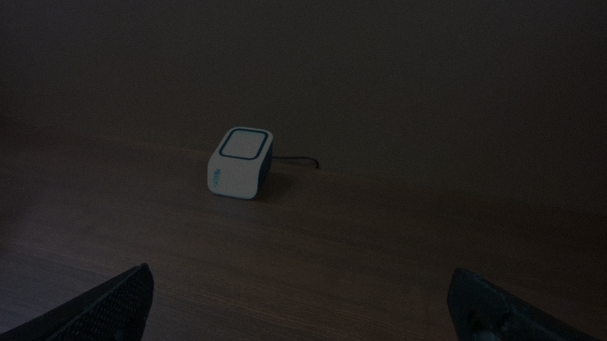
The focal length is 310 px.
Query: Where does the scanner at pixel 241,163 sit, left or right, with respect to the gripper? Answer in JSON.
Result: {"value": "left"}
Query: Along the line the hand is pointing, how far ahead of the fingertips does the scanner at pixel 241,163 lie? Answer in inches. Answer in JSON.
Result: {"value_in": 15.2}
